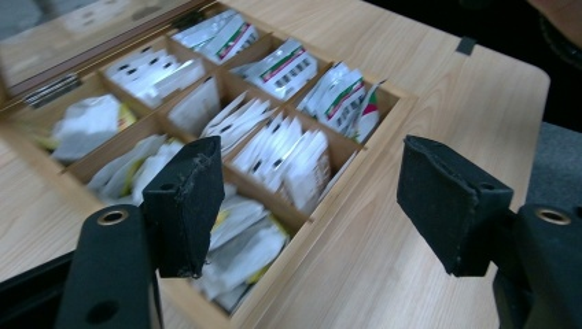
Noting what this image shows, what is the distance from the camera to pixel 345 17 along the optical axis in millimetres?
455

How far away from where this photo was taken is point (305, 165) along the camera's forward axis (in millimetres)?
210

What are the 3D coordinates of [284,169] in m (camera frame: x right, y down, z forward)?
(-0.004, 0.003, 0.203)

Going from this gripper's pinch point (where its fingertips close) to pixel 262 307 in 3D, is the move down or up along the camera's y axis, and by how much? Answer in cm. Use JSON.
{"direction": "down", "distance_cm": 7.0}

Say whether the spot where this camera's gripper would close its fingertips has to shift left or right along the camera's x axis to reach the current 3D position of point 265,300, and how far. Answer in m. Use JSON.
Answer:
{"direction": "left", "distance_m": 0.023}

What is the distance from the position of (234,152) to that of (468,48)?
404 millimetres

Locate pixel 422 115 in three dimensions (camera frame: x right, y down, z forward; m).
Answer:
(0.151, -0.057, 0.342)

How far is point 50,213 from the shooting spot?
0.24 m

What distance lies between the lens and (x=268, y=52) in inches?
11.68

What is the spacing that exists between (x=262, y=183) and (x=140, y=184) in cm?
8.1

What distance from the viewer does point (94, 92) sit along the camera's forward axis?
0.24 meters

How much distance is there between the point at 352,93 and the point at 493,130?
0.20 m

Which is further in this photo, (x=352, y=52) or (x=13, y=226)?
(x=352, y=52)

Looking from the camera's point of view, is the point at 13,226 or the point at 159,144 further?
the point at 13,226

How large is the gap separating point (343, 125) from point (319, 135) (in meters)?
0.03

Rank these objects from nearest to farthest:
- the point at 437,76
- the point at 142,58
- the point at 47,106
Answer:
1. the point at 47,106
2. the point at 142,58
3. the point at 437,76

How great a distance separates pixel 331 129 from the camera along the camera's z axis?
21.9 centimetres

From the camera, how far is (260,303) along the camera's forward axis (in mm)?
150

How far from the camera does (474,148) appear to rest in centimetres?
31.9

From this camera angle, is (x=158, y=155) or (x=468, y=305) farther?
(x=468, y=305)

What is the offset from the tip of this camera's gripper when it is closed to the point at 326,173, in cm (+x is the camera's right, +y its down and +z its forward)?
(1.7, 0.5, 11.6)

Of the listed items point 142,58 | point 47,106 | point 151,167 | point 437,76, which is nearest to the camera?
point 151,167

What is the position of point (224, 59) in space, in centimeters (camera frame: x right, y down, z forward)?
(-5.9, -9.4, 26.4)

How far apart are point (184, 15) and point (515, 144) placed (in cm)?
37.4

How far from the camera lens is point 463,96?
36.6cm

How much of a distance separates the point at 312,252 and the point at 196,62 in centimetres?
18.9

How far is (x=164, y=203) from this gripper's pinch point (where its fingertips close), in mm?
56
